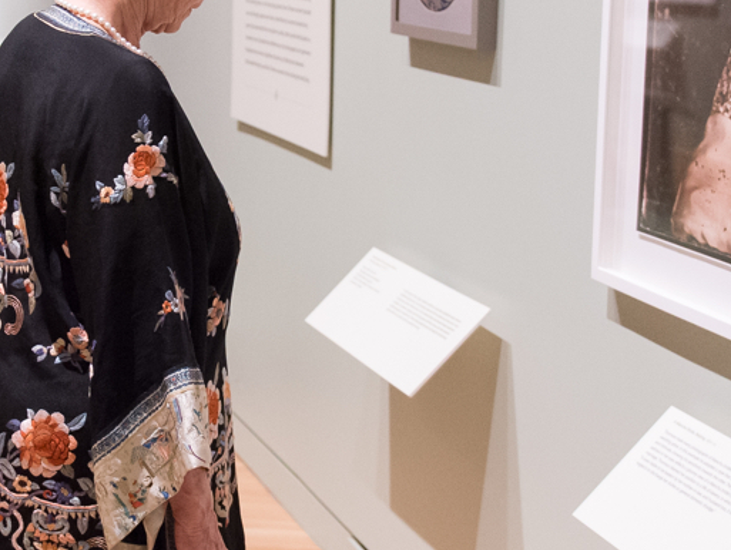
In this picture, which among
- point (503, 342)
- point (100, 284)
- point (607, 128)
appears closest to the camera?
point (100, 284)

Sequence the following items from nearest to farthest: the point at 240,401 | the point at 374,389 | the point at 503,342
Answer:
the point at 503,342, the point at 374,389, the point at 240,401

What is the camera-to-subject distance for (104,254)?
1476 millimetres

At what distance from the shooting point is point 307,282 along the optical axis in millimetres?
3662

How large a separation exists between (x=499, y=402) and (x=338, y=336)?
41 centimetres

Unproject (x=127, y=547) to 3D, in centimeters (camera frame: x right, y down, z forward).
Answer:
(-28, 32, 163)

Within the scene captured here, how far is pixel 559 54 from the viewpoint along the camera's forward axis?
238 cm

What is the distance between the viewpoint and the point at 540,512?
2.56 m

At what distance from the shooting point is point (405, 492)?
3137 mm

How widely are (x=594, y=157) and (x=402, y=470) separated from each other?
1103 millimetres

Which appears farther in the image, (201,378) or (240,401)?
(240,401)

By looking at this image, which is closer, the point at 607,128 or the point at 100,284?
the point at 100,284

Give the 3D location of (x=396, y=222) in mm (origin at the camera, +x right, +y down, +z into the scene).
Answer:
(70, -117, 3079)

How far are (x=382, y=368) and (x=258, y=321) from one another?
1362mm

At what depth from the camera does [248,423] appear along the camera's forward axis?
4.25m

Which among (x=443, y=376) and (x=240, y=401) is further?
(x=240, y=401)

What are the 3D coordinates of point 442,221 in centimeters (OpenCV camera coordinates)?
(16, -11, 286)

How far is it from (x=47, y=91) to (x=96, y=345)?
285 millimetres

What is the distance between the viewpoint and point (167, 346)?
1.51m

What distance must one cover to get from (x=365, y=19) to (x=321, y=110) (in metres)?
0.32

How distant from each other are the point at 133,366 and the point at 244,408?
278 centimetres

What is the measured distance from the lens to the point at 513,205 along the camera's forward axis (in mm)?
2573

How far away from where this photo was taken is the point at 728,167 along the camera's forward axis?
75.6 inches
